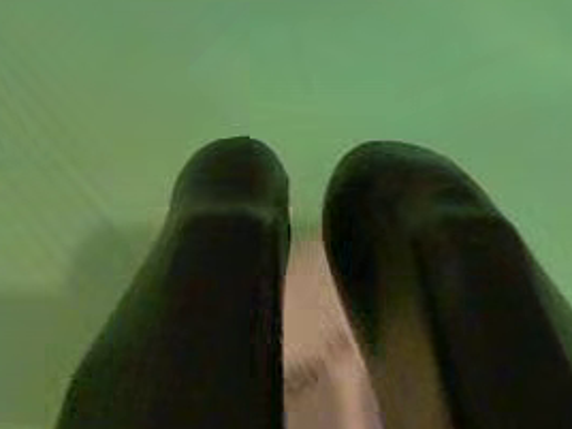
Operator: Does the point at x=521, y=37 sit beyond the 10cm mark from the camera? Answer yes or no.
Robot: Yes
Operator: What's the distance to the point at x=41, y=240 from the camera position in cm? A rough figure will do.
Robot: 16cm
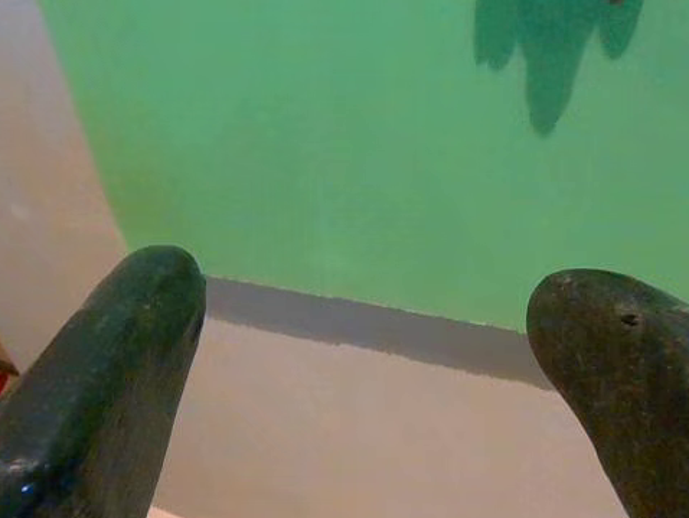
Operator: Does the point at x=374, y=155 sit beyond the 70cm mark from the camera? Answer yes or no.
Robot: No
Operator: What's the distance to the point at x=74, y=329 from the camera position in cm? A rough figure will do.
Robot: 7cm
